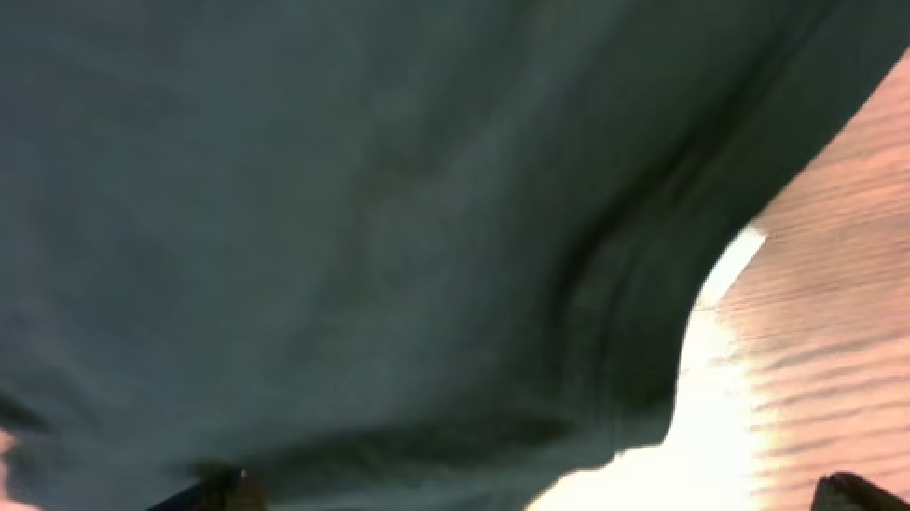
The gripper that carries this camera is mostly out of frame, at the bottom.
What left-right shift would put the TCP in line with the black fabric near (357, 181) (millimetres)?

left 62

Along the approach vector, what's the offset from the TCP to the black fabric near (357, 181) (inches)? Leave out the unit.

5.2

